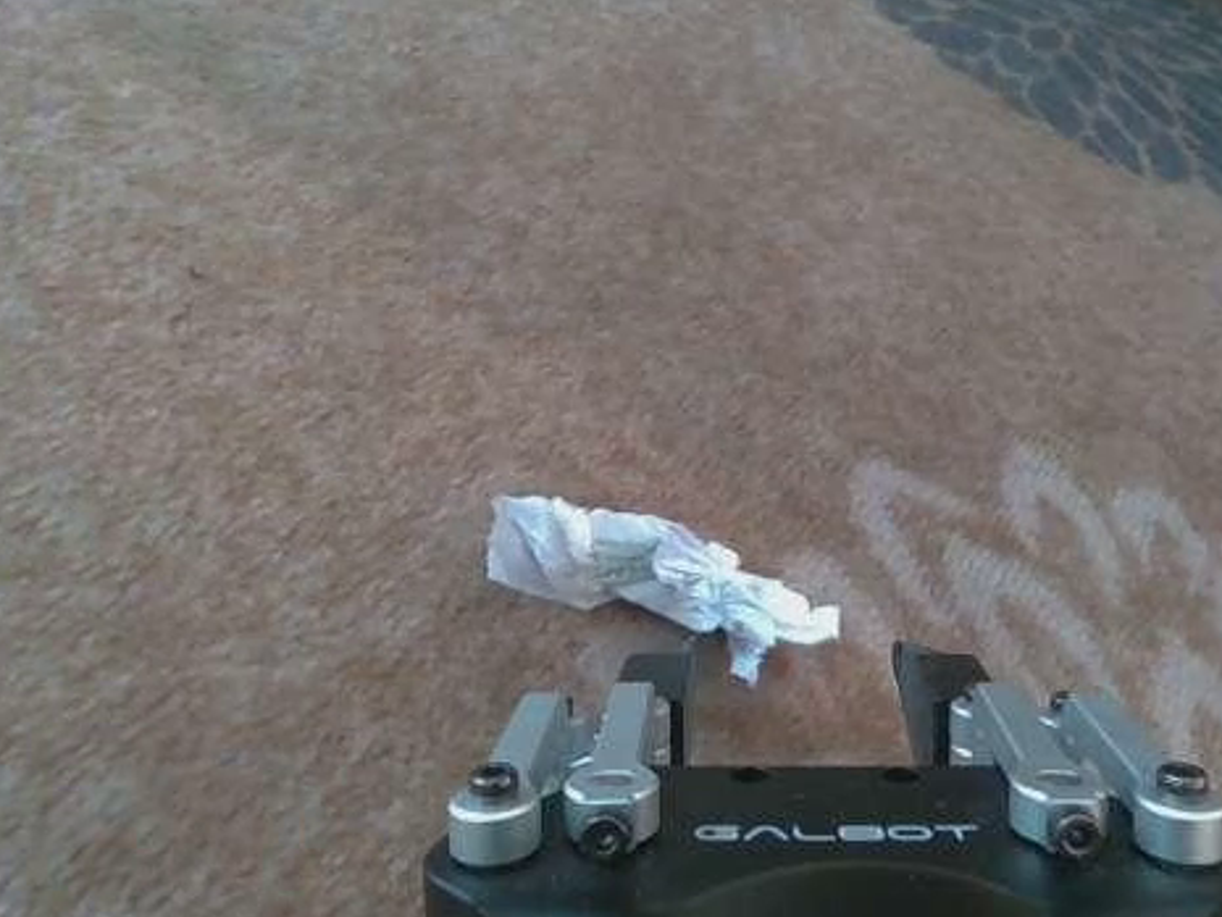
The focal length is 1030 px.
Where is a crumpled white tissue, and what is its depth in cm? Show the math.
Pixel: (650, 566)
Endpoints: (493, 516), (813, 643)
Span in the image = sqrt((813 - 493)**2 + (643 - 516)**2) = 344 px
Actual span ~ 7.9 cm
Depth = focal length * actual span / span in the image = 1030 * 7.9 / 344 = 23.7 cm
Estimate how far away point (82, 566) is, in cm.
19.6
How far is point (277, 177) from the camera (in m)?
0.284
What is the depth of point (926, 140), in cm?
44.7
